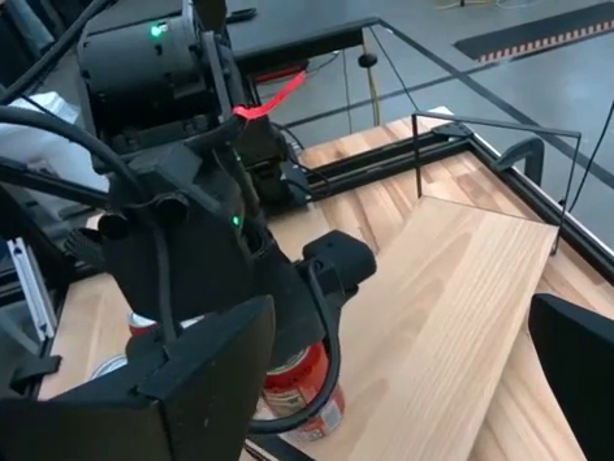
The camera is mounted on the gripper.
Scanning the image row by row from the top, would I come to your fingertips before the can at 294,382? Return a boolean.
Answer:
True.
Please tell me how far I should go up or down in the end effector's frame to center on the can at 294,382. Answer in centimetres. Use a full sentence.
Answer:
The gripper's vertical error to the can at 294,382, expressed in its own frame, is 16.1 cm down.
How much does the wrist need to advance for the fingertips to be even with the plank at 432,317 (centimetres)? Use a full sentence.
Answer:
Along the tool axis, the plank at 432,317 sits beyond the tool tip by 32.1 cm.
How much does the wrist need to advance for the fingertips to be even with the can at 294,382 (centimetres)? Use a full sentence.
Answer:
Along the tool axis, the can at 294,382 sits beyond the tool tip by 16.7 cm.
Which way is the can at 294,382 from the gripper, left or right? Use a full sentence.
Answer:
For alignment with the can at 294,382, the direction of travel is left.
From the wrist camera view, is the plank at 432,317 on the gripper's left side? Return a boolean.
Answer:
false
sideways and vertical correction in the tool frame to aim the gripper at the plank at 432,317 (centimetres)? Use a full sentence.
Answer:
To line the gripper up with the plank at 432,317 in its own frame, it should move 6.1 cm right and 19.7 cm down.
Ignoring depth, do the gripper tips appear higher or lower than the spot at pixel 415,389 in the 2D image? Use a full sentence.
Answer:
The gripper tips are higher in the 2D image.
